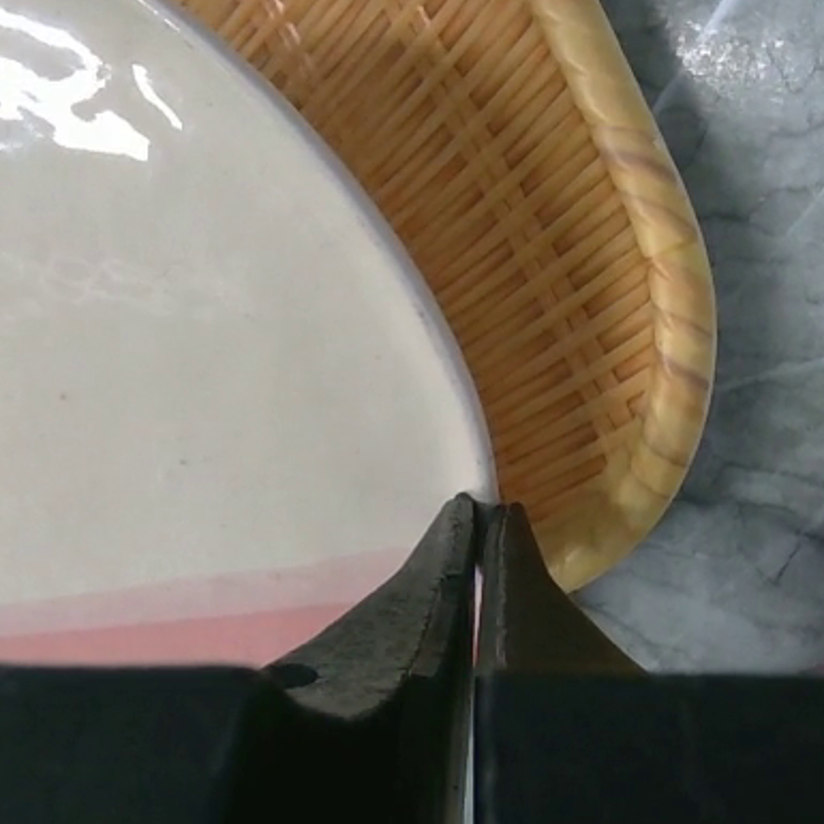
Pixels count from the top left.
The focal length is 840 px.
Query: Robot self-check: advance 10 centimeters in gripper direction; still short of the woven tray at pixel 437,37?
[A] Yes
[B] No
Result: [B]
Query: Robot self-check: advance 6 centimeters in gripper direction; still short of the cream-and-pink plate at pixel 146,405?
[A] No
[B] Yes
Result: [A]
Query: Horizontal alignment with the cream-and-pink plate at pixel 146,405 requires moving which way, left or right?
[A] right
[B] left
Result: [B]
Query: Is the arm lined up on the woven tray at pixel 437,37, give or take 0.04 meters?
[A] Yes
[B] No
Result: [B]
